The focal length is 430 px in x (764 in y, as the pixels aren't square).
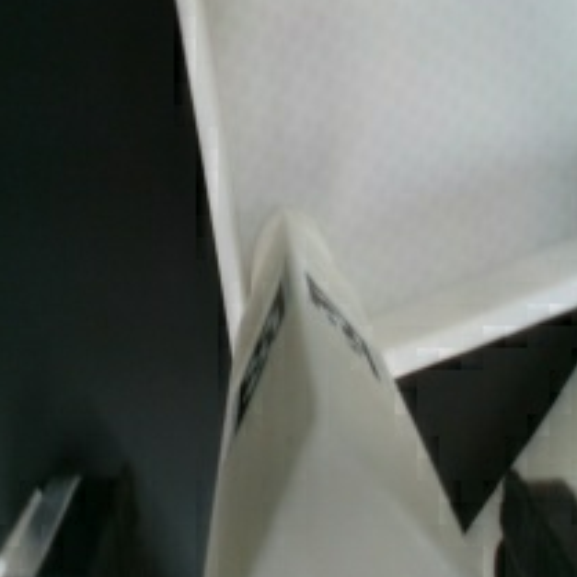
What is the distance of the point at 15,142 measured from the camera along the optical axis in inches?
6.85

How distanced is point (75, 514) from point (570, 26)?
7.96 inches

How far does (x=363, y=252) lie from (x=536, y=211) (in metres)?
0.076

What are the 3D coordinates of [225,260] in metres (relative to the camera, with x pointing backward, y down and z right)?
(-0.181, -0.006, -0.026)

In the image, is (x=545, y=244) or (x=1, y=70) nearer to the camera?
(x=1, y=70)

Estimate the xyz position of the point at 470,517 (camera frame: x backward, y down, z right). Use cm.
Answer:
(-20.9, 6.1, 8.7)

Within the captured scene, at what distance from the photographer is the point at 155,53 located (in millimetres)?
172

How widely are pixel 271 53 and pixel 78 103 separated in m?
0.077

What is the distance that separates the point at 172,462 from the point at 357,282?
0.309 ft

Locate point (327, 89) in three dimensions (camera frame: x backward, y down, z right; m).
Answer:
(-0.177, -0.046, 0.016)

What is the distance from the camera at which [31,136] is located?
174 millimetres

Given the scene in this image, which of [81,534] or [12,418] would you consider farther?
[12,418]

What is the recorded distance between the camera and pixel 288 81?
6.92 inches

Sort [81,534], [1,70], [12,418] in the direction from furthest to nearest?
[12,418], [1,70], [81,534]

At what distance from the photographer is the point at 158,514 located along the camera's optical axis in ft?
0.657

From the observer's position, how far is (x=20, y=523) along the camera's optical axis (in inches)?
7.75

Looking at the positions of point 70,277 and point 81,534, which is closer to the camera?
point 81,534

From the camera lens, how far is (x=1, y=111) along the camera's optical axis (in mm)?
172

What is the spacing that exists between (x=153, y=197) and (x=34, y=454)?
0.084 metres

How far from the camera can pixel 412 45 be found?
177 millimetres

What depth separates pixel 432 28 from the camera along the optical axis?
176mm

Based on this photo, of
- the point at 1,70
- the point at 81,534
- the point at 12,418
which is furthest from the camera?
the point at 12,418

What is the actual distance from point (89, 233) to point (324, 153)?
0.324 ft
